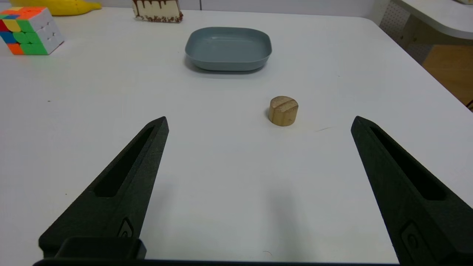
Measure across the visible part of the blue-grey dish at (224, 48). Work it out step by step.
Real size ≈ 13.9 cm
Edges: (185, 48), (271, 50)
Size in the image = √((271 - 185)² + (50 - 48)²) = 86 px
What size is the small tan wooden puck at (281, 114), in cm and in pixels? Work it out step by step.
Real size ≈ 3.5 cm
Edges: (279, 125), (286, 96)
Size in the image = √((286 - 279)² + (125 - 96)²) = 30 px
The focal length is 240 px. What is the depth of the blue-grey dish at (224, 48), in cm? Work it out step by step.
Distance from the camera = focal length × real size / size in the image = 240 × 13.9 / 86 = 38.8 cm
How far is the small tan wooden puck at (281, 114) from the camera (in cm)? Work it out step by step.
Distance from the camera = focal length × real size / size in the image = 240 × 3.5 / 30 = 28.0 cm
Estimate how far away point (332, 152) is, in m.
0.250
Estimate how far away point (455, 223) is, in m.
0.064
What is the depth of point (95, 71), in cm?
35.4
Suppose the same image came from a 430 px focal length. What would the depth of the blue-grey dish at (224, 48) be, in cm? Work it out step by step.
Distance from the camera = focal length × real size / size in the image = 430 × 13.9 / 86 = 69.5 cm
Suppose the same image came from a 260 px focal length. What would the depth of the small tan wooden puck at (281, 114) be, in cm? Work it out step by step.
Distance from the camera = focal length × real size / size in the image = 260 × 3.5 / 30 = 30.3 cm
